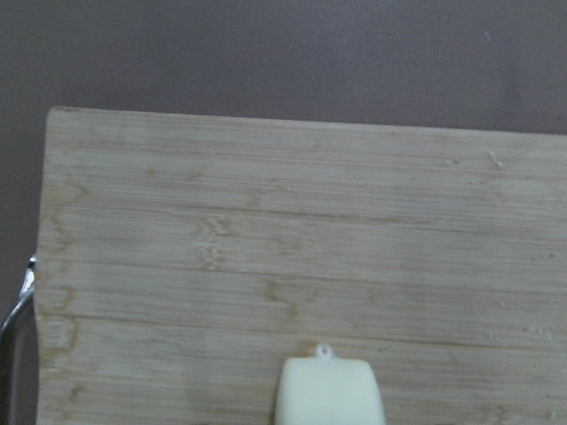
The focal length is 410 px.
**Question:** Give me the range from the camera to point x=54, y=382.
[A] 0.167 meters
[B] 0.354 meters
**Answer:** A

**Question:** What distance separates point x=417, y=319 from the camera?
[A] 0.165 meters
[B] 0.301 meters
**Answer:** A

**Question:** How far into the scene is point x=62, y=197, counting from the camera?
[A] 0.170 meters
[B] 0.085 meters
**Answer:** A

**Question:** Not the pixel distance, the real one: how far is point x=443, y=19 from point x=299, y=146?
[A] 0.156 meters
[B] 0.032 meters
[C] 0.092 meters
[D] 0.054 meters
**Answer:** C

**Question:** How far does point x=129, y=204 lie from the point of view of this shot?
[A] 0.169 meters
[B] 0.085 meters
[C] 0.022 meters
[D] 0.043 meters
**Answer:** A

